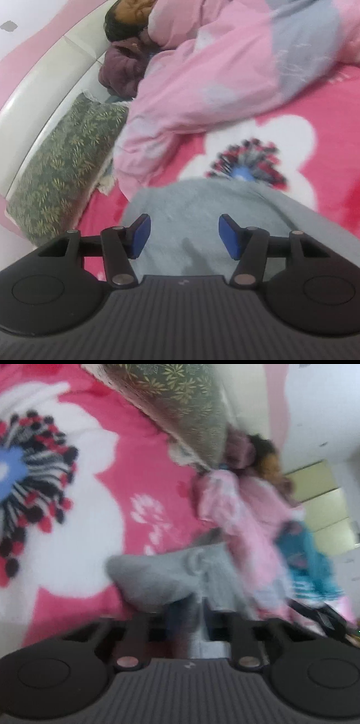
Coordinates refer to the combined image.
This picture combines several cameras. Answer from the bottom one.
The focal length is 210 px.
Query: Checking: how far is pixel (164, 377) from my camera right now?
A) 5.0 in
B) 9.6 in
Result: B
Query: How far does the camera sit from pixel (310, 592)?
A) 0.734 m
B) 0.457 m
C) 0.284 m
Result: A
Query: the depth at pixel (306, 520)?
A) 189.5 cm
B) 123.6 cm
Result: A
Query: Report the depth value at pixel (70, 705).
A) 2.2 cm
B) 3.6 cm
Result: B
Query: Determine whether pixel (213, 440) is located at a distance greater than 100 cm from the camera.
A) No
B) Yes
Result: A
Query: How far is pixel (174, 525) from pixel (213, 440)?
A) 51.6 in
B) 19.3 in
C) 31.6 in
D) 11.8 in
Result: D
